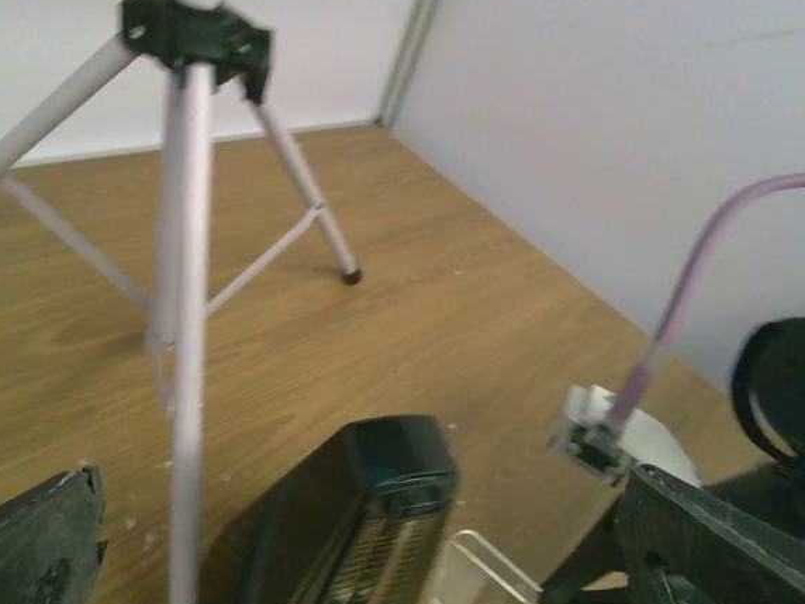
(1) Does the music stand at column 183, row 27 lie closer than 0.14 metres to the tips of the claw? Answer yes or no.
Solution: no
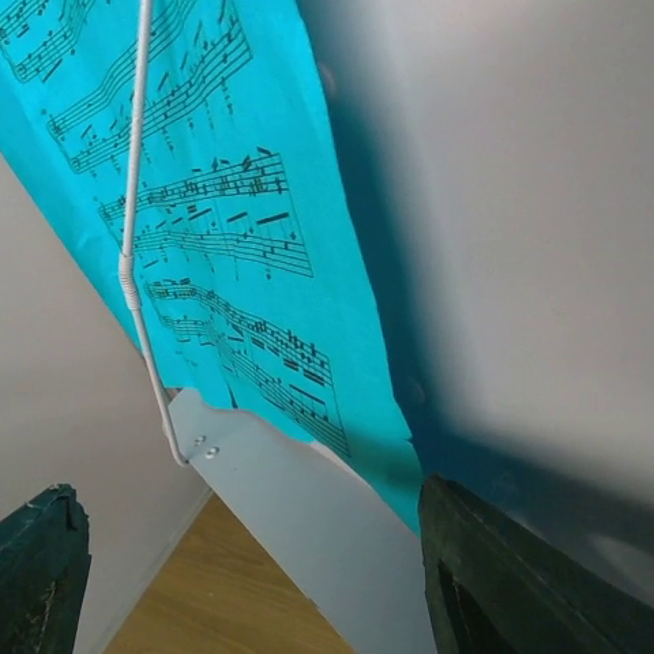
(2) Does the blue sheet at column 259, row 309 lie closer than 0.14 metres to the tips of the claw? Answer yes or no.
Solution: yes
